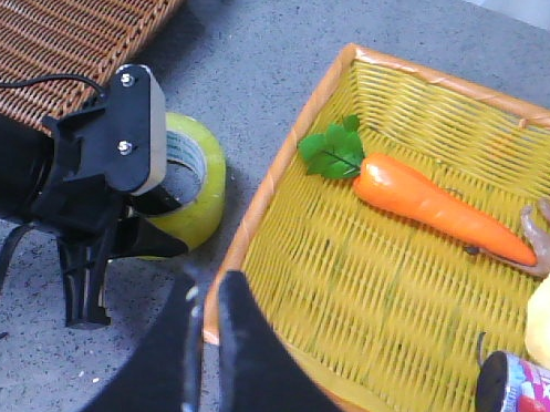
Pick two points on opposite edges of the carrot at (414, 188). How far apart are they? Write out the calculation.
Real size ≈ 17.8 cm
Endpoints: (316, 135), (533, 253)
Size in pixels = √((533 − 316)² + (253 − 135)²) = 247 px
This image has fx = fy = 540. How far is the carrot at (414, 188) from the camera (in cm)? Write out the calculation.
Depth = focal length × real size ÷ size in pixels = 540 × 17.8 ÷ 247 = 38.9 cm
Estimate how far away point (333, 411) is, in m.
0.068
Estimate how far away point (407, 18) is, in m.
0.582
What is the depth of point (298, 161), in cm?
41.3
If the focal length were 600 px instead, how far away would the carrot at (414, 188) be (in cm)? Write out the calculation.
Depth = focal length × real size ÷ size in pixels = 600 × 17.8 ÷ 247 = 43.2 cm
